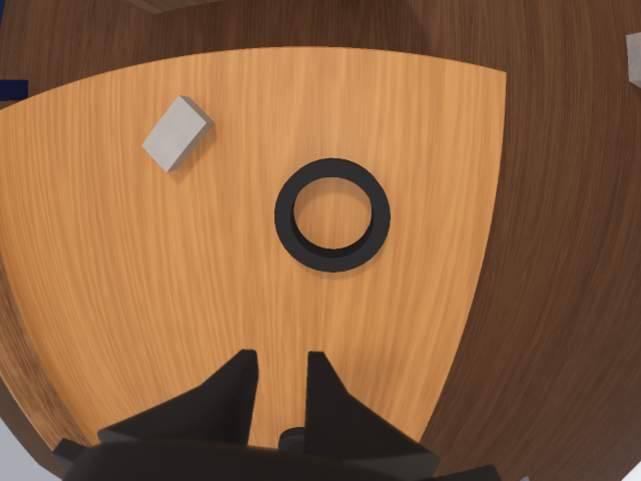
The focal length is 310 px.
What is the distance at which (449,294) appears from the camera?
0.32 metres

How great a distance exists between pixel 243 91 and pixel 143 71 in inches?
4.79

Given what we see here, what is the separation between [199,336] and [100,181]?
0.23 meters

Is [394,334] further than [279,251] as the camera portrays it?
Yes

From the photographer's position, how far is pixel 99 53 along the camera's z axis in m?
0.77

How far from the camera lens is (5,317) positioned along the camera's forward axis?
361mm

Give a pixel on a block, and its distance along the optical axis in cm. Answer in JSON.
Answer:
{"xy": [177, 133], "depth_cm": 26.0}

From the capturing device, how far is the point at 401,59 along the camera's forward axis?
0.809 feet

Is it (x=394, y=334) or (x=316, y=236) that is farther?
(x=394, y=334)

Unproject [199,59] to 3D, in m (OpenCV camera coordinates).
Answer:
(-0.118, -0.179, 0.255)

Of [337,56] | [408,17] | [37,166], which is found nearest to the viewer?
[337,56]

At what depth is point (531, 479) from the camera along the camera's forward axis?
1.52m

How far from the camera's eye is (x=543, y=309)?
99.6 cm

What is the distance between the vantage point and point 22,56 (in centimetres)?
74.3

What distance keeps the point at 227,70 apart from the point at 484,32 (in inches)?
34.25

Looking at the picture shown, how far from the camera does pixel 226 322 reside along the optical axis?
1.159 ft

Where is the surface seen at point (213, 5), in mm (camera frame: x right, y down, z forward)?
(-321, -721, 719)

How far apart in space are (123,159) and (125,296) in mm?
182
